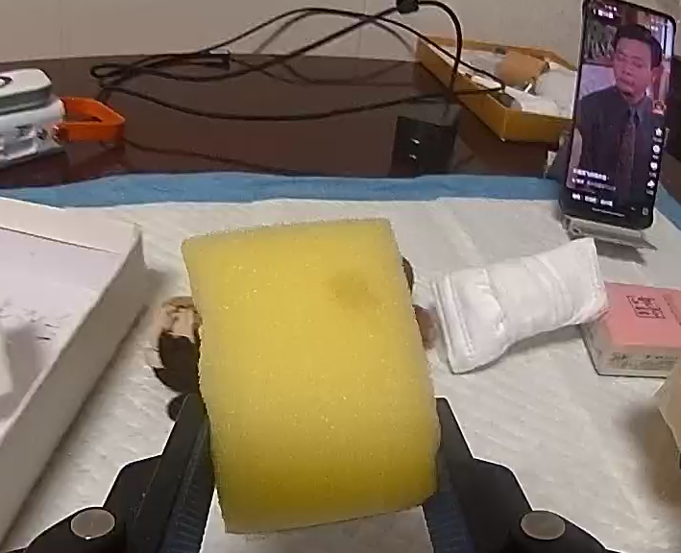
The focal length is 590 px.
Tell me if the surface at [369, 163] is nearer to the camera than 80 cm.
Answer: yes
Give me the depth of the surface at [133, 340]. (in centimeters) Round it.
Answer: roughly 26 cm
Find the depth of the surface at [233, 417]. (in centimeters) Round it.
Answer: roughly 10 cm
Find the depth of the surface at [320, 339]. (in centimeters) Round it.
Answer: roughly 10 cm
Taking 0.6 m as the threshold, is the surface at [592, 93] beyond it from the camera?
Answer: no
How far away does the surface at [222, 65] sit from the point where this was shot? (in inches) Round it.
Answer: roughly 25 in
